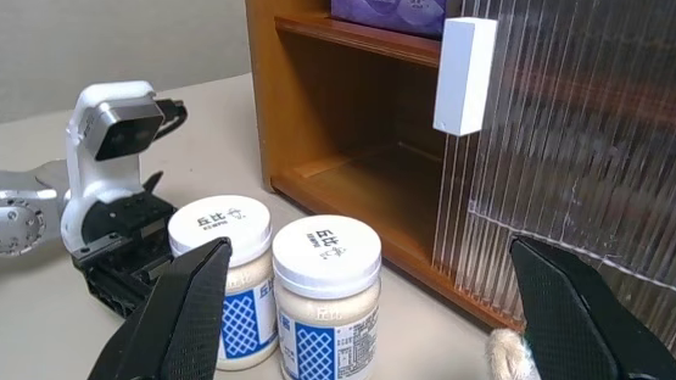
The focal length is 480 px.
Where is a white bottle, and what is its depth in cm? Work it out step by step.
Location: (327, 256)
Edges: (278, 309), (376, 309)
Apparent span = 376 - 278 = 98 px
Actual span ~ 4.9 cm
Depth = focal length * actual span / apparent span = 480 * 4.9 / 98 = 24.0 cm
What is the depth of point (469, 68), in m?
0.23
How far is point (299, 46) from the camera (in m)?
0.39
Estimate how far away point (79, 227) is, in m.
0.31
